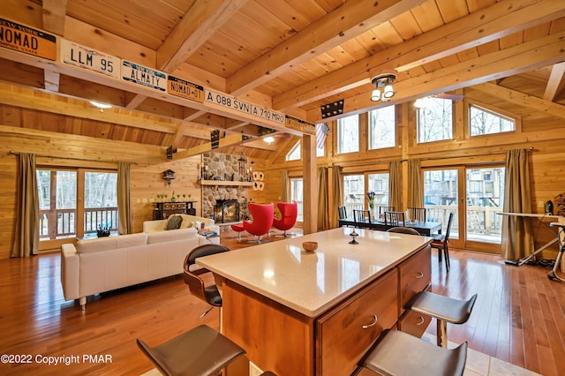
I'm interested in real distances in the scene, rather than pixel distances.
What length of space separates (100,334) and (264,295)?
91.8 inches

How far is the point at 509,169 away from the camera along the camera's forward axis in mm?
4773

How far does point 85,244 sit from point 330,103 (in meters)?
3.58

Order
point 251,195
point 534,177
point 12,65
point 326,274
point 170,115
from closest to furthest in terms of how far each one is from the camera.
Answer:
point 326,274
point 12,65
point 170,115
point 534,177
point 251,195

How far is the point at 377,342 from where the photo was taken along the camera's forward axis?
124 centimetres

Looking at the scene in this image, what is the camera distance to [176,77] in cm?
210

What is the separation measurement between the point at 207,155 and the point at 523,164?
28.3ft

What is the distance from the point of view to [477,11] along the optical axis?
163 cm

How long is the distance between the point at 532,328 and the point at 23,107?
29.9 ft

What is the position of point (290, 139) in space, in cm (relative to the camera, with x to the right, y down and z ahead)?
(30, -196, 949)

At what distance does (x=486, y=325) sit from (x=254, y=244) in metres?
4.63

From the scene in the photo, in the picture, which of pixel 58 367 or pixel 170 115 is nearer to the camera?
pixel 58 367

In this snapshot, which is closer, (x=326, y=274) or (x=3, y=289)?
(x=326, y=274)

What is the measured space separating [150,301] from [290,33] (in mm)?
3468

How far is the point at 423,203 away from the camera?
5.98 meters

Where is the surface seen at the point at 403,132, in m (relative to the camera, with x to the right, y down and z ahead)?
(3.27, -1.49, 6.29)

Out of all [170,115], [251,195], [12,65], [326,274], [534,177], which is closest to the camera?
[326,274]

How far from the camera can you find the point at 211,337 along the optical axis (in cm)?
122

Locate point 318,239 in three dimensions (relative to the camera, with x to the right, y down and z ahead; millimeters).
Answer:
(363, 524, 2371)

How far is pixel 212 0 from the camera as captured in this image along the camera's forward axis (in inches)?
55.2

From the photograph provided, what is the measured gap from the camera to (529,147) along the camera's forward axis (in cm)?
462

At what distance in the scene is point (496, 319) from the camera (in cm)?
262

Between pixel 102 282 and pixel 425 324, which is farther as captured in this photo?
pixel 102 282
